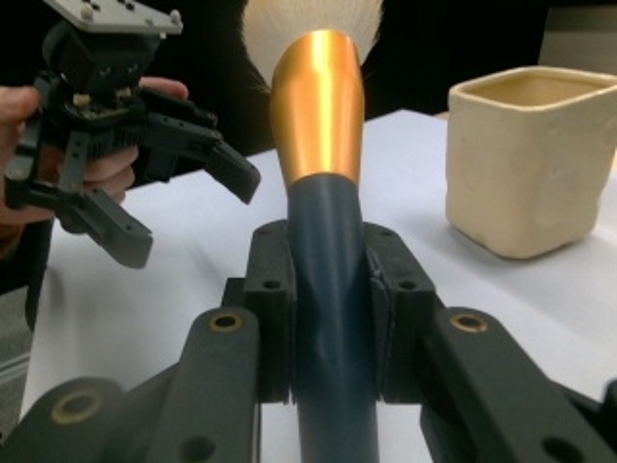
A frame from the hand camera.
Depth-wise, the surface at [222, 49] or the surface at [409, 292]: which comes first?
the surface at [409, 292]

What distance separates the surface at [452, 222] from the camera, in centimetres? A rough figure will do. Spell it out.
thirty-four centimetres

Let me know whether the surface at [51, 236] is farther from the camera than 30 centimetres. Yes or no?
yes

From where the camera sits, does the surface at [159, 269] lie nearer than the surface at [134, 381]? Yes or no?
no

